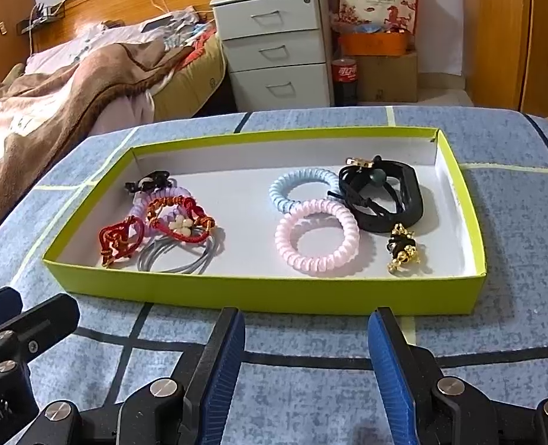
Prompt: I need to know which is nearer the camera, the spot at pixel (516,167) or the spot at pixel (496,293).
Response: The spot at pixel (496,293).

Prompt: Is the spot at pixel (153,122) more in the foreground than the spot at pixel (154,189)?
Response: No.

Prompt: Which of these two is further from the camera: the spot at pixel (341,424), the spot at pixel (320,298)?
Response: The spot at pixel (320,298).

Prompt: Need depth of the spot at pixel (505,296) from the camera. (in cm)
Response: 16.8 cm.

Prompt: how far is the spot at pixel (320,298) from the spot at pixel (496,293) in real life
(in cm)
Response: 10.0 cm.

